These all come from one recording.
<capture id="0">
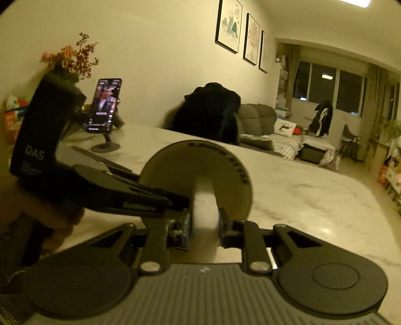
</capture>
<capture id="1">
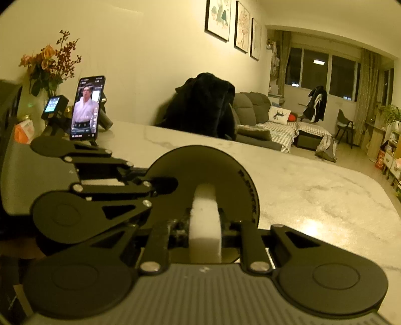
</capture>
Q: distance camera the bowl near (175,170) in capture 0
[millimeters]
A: 158 mm
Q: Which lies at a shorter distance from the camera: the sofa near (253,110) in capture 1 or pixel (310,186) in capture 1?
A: pixel (310,186) in capture 1
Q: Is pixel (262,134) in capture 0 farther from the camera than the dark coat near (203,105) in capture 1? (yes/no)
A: yes
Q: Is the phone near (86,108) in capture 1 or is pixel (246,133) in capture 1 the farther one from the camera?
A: pixel (246,133) in capture 1
